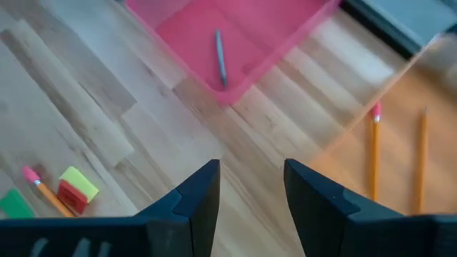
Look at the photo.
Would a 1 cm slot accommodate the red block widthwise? No.
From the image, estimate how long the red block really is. 4.2 cm.
